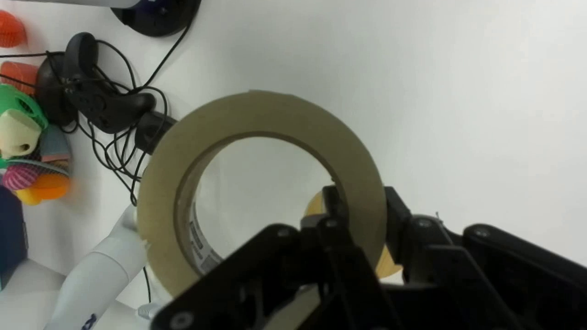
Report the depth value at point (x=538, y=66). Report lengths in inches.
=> Roughly 14.0 inches.
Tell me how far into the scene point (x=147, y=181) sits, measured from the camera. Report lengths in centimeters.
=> Roughly 15.5 centimeters.
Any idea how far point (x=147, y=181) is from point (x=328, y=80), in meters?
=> Roughly 0.318 meters.
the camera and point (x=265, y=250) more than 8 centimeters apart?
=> Yes.
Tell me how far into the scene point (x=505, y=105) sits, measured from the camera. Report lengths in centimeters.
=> Roughly 37.8 centimeters.
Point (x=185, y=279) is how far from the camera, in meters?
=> Roughly 0.165 meters.
